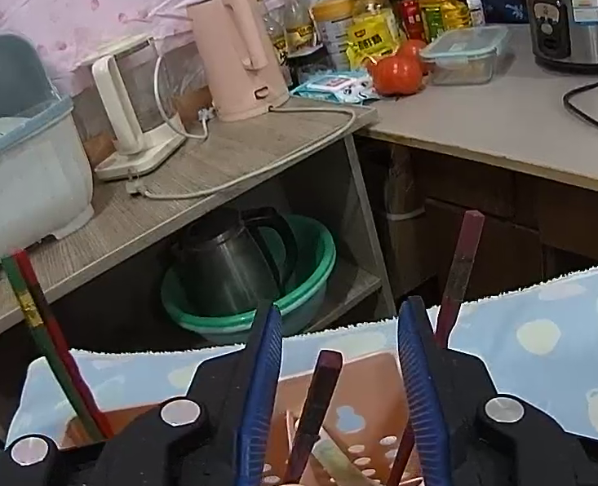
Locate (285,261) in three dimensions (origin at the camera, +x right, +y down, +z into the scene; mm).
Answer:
(-24, 34, 945)

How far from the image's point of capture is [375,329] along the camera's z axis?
44.9cm

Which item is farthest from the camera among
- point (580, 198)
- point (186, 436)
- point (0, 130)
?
point (0, 130)

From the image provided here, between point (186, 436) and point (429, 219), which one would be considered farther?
point (429, 219)

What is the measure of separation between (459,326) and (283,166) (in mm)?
391

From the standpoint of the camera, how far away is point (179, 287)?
963mm

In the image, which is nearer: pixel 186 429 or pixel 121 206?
pixel 186 429

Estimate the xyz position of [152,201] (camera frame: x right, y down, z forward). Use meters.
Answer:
(-0.217, -0.058, 0.726)

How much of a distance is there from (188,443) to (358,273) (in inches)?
36.72

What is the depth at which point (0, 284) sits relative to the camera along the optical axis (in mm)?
634

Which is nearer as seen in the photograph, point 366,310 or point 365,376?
point 365,376

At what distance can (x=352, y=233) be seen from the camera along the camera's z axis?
3.163 feet

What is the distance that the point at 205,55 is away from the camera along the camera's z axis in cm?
89.1

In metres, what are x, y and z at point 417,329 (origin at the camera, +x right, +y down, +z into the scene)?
(0.026, 0.019, 0.109)

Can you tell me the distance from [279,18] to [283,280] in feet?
1.906

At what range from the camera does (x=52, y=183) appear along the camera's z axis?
65.5 cm

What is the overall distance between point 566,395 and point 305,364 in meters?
0.217

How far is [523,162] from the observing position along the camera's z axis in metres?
0.575

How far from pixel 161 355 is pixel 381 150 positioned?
62.3 cm

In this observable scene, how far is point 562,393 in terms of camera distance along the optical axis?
0.315 metres

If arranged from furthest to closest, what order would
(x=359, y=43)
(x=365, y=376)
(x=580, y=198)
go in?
(x=359, y=43), (x=580, y=198), (x=365, y=376)

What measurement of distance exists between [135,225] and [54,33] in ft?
1.414

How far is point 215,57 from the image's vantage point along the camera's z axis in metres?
0.879
